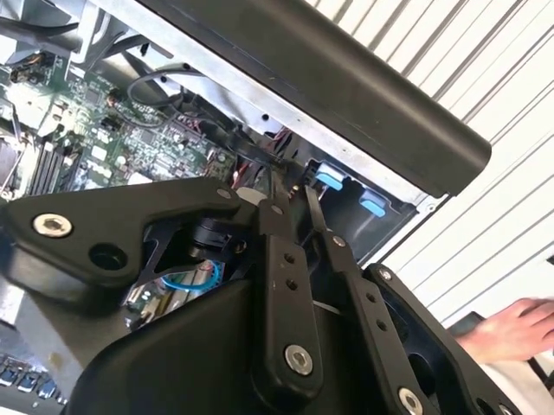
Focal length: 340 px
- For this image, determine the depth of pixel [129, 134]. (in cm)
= 33.5
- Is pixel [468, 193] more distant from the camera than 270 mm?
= Yes.
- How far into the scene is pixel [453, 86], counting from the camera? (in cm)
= 31.0
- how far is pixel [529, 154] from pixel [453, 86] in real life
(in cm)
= 11.1
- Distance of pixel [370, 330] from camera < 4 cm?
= No.
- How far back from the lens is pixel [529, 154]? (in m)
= 0.339
